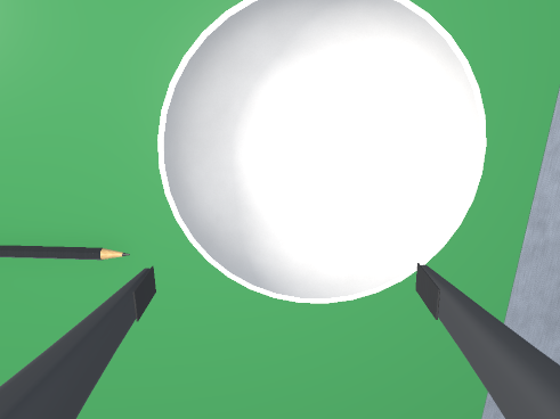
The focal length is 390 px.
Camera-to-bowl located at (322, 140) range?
25.5 cm.
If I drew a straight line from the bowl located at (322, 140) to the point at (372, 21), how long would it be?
Looks like 7.8 cm.
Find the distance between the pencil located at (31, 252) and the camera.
Depth: 27.0 cm.
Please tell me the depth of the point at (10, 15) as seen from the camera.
23.4 cm or so.
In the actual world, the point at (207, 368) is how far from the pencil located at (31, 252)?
Close to 15.5 cm.
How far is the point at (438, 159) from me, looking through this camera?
Looks like 23.1 cm.
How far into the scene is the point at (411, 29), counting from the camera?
I'd estimate 19.8 cm.
